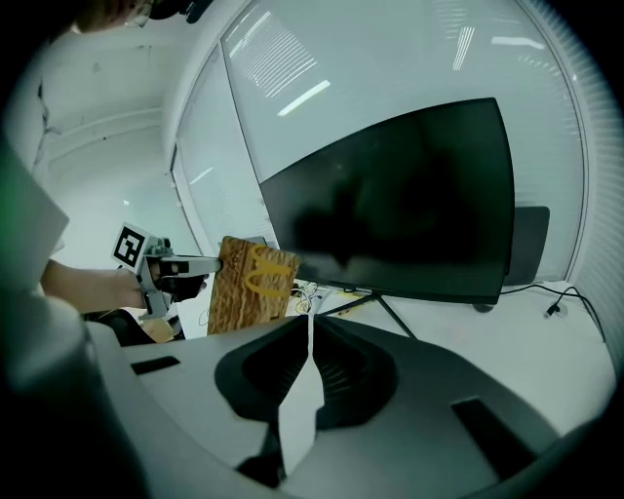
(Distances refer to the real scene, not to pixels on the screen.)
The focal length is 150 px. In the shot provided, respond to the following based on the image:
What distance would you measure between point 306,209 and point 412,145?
0.263 m

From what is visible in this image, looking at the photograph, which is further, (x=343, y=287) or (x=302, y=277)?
(x=302, y=277)

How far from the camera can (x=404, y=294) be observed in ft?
0.954

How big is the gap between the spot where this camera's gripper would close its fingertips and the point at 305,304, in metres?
0.426

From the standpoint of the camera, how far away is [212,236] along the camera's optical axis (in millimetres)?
1364

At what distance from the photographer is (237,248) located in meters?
0.249

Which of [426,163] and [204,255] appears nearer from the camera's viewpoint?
[426,163]

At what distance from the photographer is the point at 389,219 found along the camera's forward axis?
0.835 feet

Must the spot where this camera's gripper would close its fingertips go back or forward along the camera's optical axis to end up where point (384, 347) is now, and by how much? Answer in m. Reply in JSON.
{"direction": "back", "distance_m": 0.047}

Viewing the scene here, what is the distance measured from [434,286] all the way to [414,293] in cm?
4.6

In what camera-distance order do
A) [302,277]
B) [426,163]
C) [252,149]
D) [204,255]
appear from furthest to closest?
[204,255] → [252,149] → [302,277] → [426,163]

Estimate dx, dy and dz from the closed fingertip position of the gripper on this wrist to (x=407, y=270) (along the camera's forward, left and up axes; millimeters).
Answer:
(162, -199, 6)

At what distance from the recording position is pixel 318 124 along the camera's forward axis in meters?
0.397

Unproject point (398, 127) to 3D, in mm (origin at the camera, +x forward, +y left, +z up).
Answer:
(176, -136, 192)

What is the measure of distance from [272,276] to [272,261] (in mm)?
26

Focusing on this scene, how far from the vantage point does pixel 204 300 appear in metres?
0.766

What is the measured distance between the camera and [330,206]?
0.321 m

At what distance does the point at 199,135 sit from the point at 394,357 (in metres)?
1.505

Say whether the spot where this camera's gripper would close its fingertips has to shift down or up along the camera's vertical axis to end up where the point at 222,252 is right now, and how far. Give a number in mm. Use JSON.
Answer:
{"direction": "up", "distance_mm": 42}

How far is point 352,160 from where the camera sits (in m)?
0.249

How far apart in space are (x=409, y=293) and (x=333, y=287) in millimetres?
313

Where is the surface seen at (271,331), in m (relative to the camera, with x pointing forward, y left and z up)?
(0.079, 0.025, -0.050)

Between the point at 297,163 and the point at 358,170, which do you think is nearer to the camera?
the point at 358,170

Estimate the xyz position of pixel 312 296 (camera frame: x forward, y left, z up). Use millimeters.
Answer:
(530, 1, -184)

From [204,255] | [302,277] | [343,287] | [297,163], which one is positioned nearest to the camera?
[297,163]

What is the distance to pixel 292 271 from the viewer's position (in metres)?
0.260

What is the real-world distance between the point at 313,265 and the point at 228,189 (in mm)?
787
